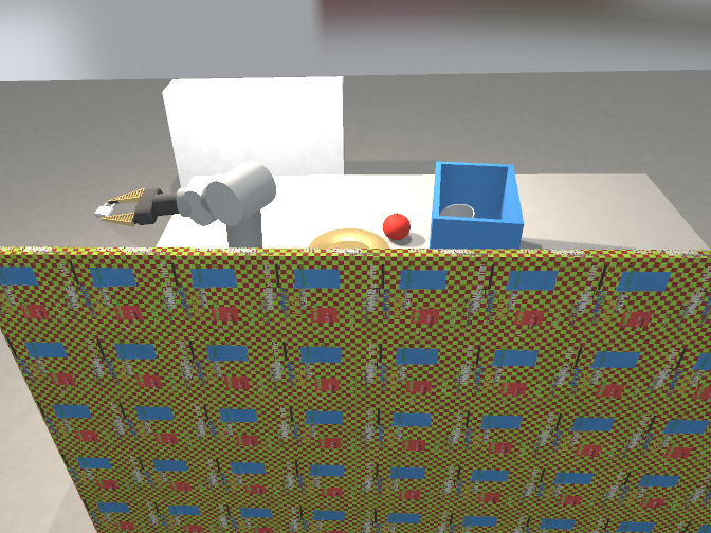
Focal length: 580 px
Q: farther from camera: point (477, 216) than point (22, 366)? Return a boolean.
A: True
Q: Pick the farther one: point (186, 208) or point (332, 353).
A: I'd go with point (186, 208).
Q: Give the range difference of point (370, 243) relative to point (432, 246). Answer in meters.
A: Around 0.26m, I think.
Q: What's the depth of point (459, 213) in this frame, in meters?
A: I'd estimate 1.56m.
Q: Checking: how far is point (477, 216) from point (432, 246), in meters?
A: approx 0.32m
